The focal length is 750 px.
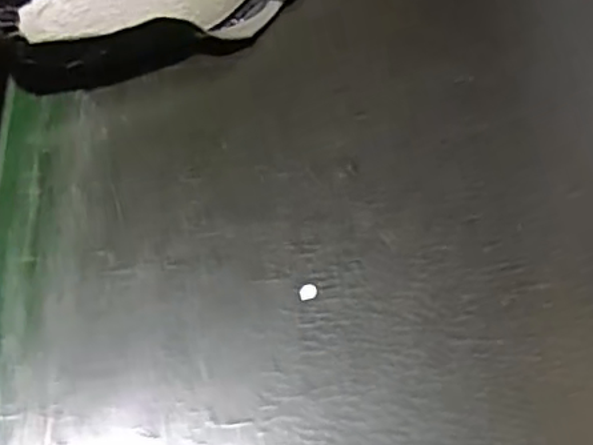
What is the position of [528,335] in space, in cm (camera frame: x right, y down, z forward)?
(10.6, 5.1, 35.9)

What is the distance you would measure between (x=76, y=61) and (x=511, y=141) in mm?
243

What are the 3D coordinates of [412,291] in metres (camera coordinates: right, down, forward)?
(0.055, 0.033, 0.370)

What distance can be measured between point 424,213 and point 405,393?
0.309 feet

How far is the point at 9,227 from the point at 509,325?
24.9 cm

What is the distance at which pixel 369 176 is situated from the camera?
15.93 inches

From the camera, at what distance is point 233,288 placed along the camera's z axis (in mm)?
374

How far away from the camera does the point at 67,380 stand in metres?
0.342

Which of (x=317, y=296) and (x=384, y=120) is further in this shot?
(x=384, y=120)

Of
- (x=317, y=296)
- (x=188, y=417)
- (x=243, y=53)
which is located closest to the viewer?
(x=188, y=417)

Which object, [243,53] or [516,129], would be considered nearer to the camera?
[516,129]

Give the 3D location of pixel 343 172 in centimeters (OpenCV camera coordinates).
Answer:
(2.5, -2.7, 40.5)

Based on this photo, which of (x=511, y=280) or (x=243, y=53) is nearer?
(x=511, y=280)

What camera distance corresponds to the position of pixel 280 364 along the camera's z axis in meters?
0.354

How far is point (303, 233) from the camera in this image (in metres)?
0.386

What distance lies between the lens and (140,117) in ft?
1.437

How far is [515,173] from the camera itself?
40.3 cm

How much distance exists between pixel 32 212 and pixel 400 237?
7.40 inches

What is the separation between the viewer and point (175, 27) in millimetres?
428

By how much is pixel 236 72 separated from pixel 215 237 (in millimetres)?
124

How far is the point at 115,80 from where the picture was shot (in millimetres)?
432

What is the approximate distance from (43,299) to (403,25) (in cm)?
26.9

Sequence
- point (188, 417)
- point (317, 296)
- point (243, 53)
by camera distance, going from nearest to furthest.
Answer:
1. point (188, 417)
2. point (317, 296)
3. point (243, 53)
